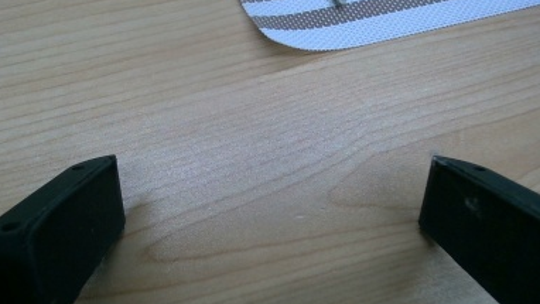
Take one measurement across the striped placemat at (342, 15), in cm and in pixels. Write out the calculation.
Physical span ≈ 11.0 cm
Endpoints: (249, 15), (495, 15)
Span in pixels = 495 - 249 = 246 px
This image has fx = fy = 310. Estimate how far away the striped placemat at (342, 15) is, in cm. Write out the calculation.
Distance = focal length · physical span / span in pixels = 310 · 11.0 / 246 = 13.9 cm
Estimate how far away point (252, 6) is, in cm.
13.7
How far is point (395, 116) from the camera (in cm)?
11.3
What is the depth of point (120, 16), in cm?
13.6
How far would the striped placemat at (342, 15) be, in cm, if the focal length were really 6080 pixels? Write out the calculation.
Distance = focal length · physical span / span in pixels = 6080 · 11.0 / 246 = 271.9 cm
